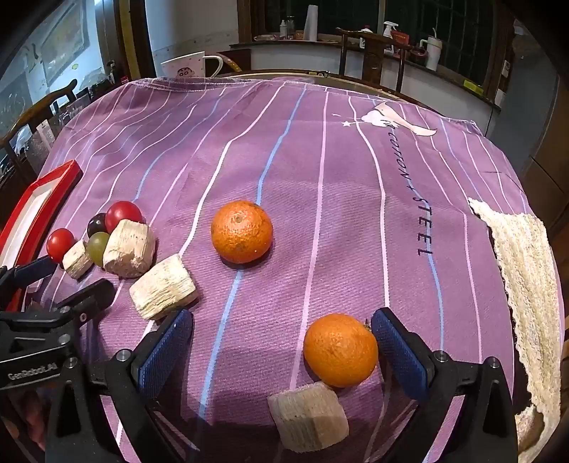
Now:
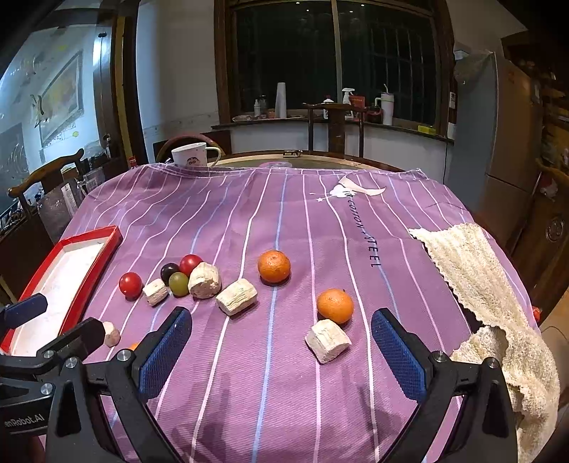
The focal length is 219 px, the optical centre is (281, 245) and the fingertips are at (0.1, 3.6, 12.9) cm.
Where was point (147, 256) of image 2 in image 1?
[91, 199]
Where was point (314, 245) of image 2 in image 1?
[326, 197]
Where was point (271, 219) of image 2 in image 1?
[265, 144]
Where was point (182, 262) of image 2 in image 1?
[109, 214]
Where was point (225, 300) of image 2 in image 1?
[138, 298]
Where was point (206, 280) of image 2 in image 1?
[121, 256]
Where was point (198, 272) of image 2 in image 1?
[112, 242]
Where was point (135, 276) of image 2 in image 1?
[66, 235]
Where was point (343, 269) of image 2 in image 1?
[371, 254]
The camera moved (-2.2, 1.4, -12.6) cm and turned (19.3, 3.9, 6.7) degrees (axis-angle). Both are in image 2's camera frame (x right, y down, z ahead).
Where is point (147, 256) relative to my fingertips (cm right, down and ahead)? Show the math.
Same point in image 1: (91, 199)
Lens distortion: too large to triangulate
Depth by eye ~ 28.4 cm
Right of the camera ~ -20.2 cm
Down from the camera ~ 1.6 cm
From the fingertips = (right, down, depth) - fingertips = (-20.2, 1.6, 28.4) - (0.1, 3.6, 12.9) = (-20.3, -2.0, 15.5) cm
Between the fingers? no
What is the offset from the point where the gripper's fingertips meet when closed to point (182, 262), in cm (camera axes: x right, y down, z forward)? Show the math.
Same point in image 1: (109, 214)
Lens distortion: too large to triangulate
Depth by eye ~ 24.0 cm
Right of the camera ~ -11.6 cm
Down from the camera ~ 1.9 cm
From the fingertips = (right, down, depth) - fingertips = (-11.6, 1.9, 24.0) - (0.1, 3.6, 12.9) = (-11.7, -1.7, 11.1) cm
Between the fingers? no
